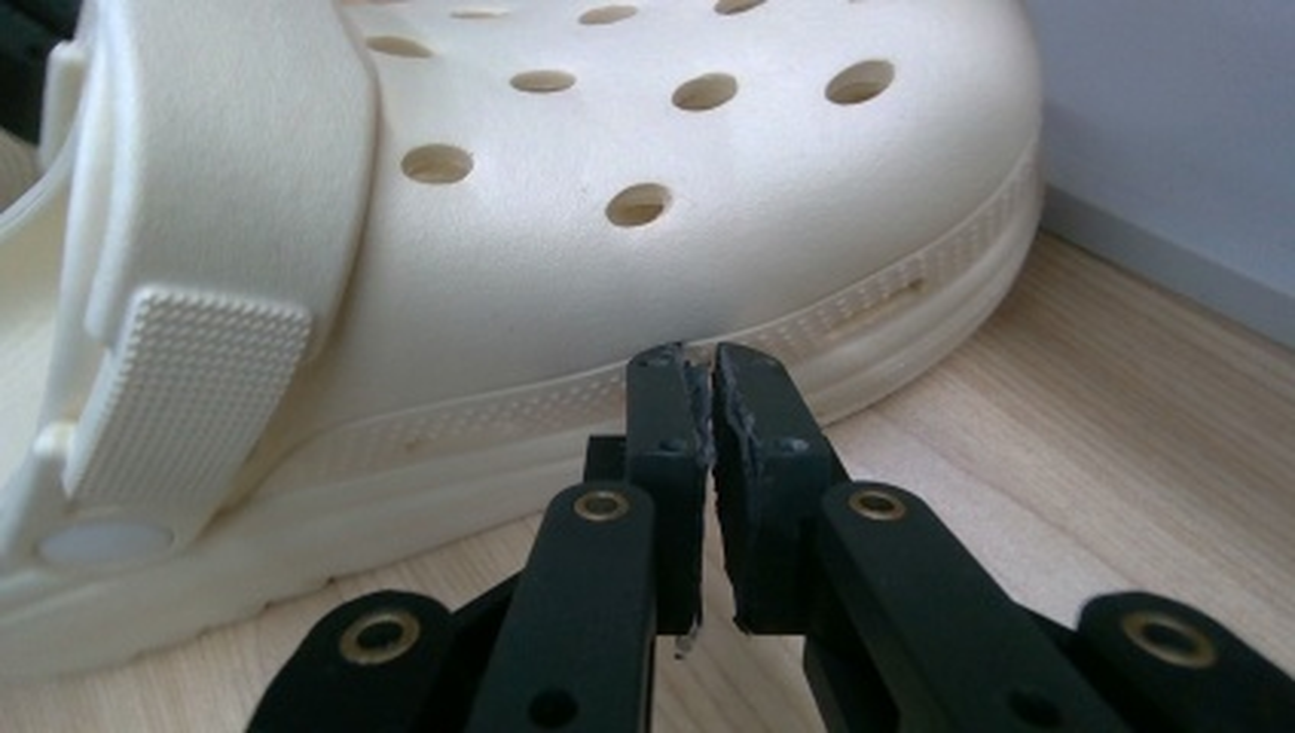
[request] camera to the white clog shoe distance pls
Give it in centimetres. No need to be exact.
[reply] 9 centimeters.
